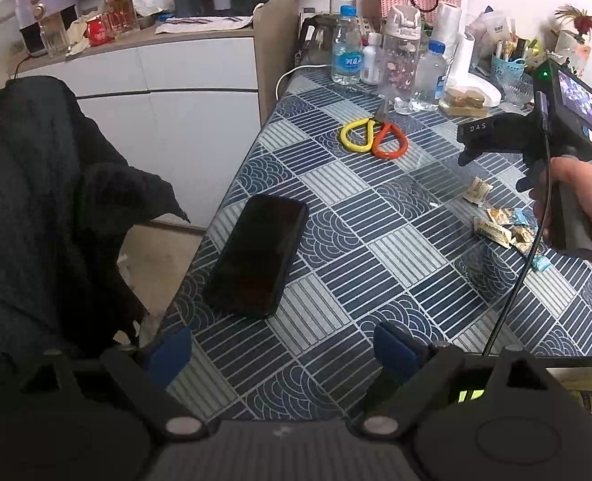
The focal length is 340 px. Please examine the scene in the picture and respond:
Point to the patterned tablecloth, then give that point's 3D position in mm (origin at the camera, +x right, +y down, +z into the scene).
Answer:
(370, 246), at (86, 7, 384)

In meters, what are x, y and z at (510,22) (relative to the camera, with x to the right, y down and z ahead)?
(0.574, -0.576, 0.610)

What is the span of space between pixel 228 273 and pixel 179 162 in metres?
0.734

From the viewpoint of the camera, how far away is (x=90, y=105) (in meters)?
0.835

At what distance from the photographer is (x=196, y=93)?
2.500 feet

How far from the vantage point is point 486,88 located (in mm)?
656

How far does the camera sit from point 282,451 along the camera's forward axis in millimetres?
53

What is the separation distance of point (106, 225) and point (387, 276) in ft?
1.106

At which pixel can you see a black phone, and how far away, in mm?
(258, 255), 361 mm

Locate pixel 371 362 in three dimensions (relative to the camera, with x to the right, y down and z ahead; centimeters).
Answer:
(7.2, 11.4, 29.7)

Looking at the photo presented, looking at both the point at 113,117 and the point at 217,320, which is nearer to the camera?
the point at 217,320

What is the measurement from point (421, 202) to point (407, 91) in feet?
0.938

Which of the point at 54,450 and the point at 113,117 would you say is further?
the point at 113,117

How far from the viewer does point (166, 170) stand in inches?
39.49

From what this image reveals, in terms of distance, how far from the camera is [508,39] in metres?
0.619

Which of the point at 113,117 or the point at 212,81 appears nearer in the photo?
the point at 212,81

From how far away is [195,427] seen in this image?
5.9cm

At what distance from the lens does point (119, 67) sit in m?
0.723

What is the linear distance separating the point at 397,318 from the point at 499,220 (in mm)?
219
